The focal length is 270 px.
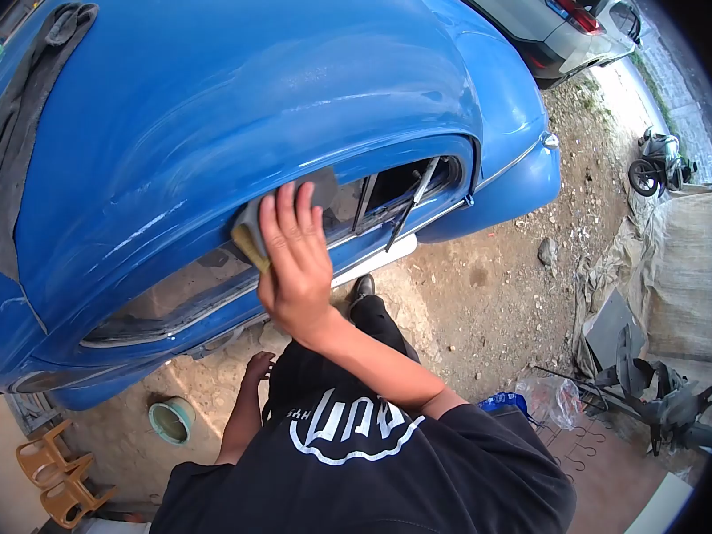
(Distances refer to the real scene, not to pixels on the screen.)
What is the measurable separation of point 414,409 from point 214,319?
1.505 ft

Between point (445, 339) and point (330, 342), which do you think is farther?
point (445, 339)

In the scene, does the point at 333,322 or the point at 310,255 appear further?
the point at 333,322

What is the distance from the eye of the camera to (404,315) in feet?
4.917

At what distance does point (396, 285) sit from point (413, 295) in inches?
4.81

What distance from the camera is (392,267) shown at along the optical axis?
1.539 metres

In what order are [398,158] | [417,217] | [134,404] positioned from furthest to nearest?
[134,404], [417,217], [398,158]

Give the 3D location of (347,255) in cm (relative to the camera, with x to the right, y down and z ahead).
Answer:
(-1.8, -2.5, 61.8)

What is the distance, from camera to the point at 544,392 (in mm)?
1407

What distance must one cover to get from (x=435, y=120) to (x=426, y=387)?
34.1 centimetres

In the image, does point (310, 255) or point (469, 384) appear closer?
point (310, 255)

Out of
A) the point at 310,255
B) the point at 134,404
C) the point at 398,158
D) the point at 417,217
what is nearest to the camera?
the point at 310,255

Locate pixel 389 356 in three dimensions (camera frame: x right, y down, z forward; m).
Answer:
(0.044, 0.114, 0.337)

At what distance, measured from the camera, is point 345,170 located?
251mm

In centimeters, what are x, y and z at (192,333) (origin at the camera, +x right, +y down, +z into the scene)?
(-37.2, 15.1, 53.2)

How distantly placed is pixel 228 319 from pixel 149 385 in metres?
1.396

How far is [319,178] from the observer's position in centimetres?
23.9

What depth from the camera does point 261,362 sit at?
25.10 inches

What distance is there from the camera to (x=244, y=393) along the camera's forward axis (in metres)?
0.508

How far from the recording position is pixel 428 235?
1405 mm

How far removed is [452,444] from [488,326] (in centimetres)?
164.4

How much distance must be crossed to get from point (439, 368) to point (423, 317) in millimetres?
356

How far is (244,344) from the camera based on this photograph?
138.7 cm
